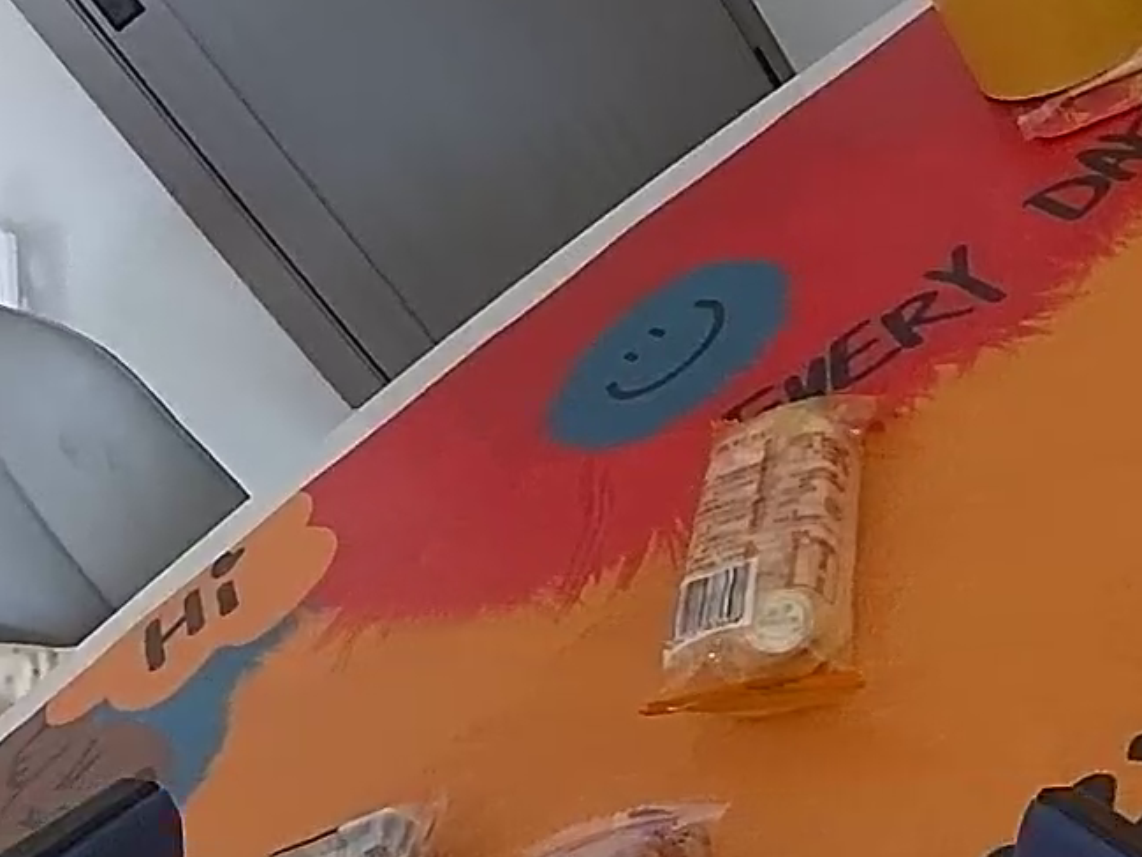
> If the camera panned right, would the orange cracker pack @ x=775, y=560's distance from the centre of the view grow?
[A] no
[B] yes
[A]
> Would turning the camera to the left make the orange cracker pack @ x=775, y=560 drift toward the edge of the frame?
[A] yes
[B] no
[A]
